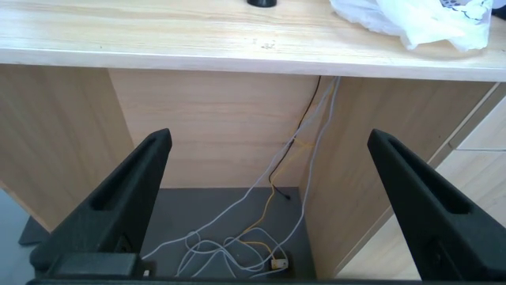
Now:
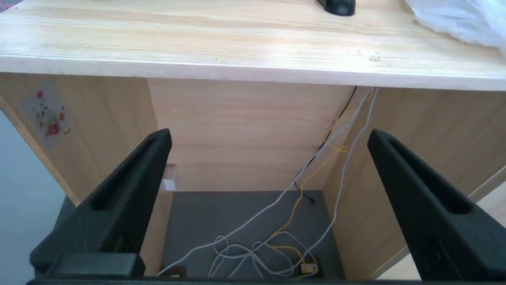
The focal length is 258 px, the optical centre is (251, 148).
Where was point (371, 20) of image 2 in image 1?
[290, 11]
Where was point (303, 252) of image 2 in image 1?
[273, 248]
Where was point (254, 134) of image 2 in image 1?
[222, 130]
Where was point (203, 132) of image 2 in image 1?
[171, 128]
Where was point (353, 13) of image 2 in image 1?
[274, 5]
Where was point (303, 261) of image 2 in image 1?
[273, 257]
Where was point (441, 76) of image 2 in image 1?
[325, 60]
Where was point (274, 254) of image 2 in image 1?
[245, 250]
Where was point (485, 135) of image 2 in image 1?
[419, 126]
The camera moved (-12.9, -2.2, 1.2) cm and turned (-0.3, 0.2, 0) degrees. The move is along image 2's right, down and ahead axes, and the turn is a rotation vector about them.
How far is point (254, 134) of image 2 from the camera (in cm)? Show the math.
Same point in image 1: (222, 130)
Lens distortion: small
With the camera's turn undone = (222, 130) rotated by (0.3, -0.2, 0) degrees = (221, 129)
Disparity in x = 221 − 254 = -33 px
Pixels from centre = 221 − 251 = -30 px
Depth = (focal length × move right − pixels from centre × move ahead) / disparity = (258 × (-12.9) − (-30) × 1.2) / (-33) = (-3328.2 − (-36)) / (-33) = -3292.2 / (-33) = 99.8 cm
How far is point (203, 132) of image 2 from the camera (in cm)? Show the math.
Same point in image 1: (171, 128)
Lens distortion: small
With the camera's turn undone = (171, 128) rotated by (0.3, -0.2, 0) degrees = (170, 127)
Disparity in x = 170 − 203 = -33 px
Pixels from centre = 170 − 251 = -81 px
Depth = (focal length × move right − pixels from centre × move ahead) / disparity = (258 × (-12.9) − (-81) × 1.2) / (-33) = (-3328.2 − (-97.2)) / (-33) = -3231 / (-33) = 97.9 cm
